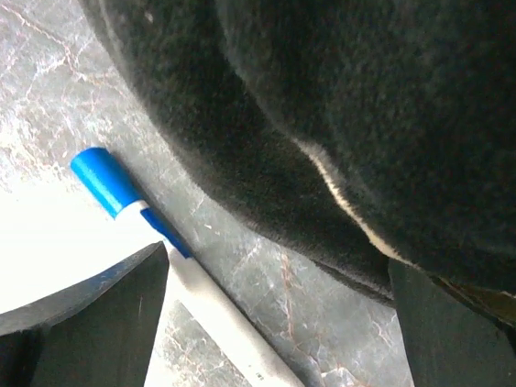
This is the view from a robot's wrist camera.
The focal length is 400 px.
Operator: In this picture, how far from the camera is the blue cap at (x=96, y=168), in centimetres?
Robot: 16 cm
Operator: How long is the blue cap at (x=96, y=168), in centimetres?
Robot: 3 cm
